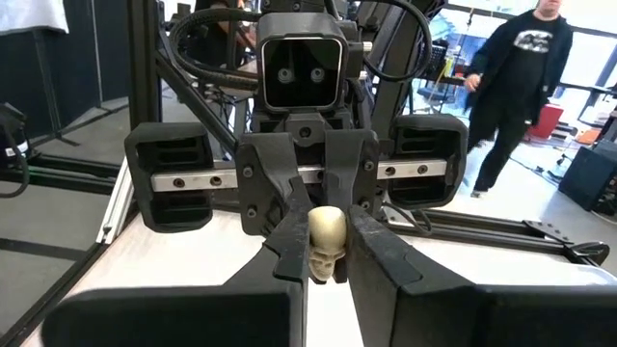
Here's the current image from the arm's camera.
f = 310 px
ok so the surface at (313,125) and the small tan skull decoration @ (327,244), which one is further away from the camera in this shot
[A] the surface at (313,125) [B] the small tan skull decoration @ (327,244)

[A]

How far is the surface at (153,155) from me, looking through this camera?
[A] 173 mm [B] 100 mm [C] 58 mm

[A]

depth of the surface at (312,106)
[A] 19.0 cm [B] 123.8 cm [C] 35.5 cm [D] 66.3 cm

[A]

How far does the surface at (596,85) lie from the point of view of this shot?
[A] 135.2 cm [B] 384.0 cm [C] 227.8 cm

[B]

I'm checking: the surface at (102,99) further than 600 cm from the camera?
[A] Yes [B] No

[B]

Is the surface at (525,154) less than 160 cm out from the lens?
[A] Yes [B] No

[B]

